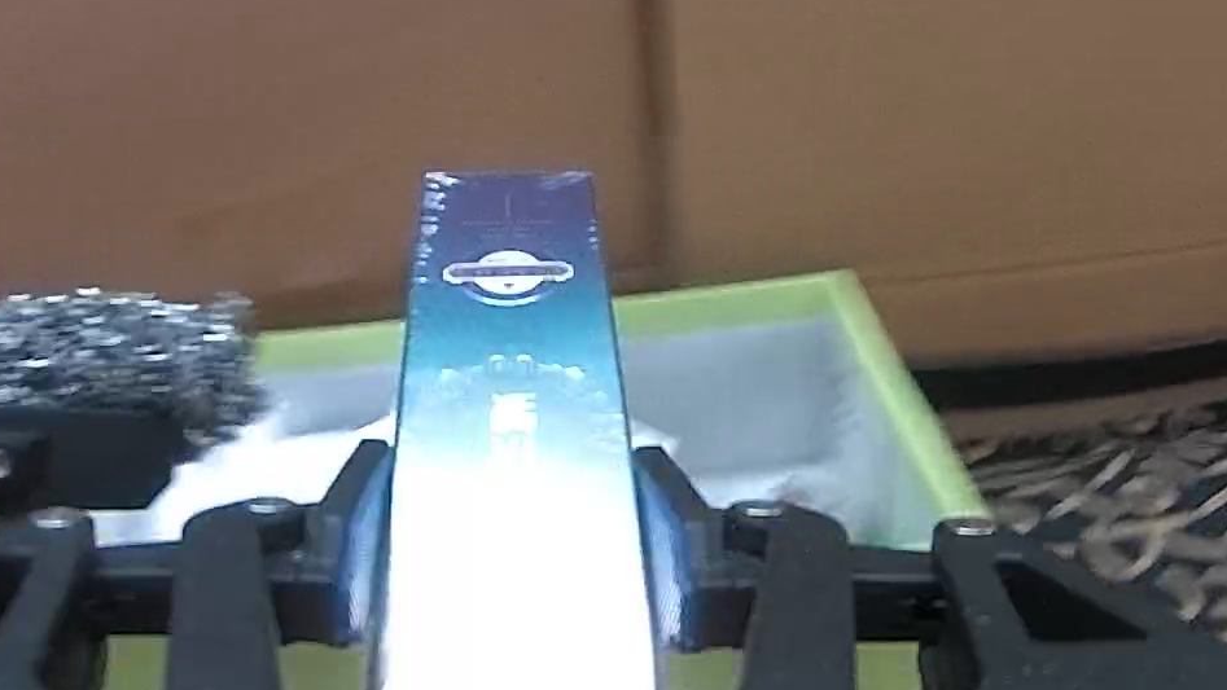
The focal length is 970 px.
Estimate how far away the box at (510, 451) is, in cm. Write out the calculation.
Physical size ≈ 3.1 cm
Endpoints: (395, 451), (630, 451)
Size in pixels = 630 - 395 = 235 px
Distance = focal length * physical size / size in pixels = 970 * 3.1 / 235 = 12.8 cm
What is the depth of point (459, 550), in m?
0.11
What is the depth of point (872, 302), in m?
0.39
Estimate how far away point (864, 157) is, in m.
0.36
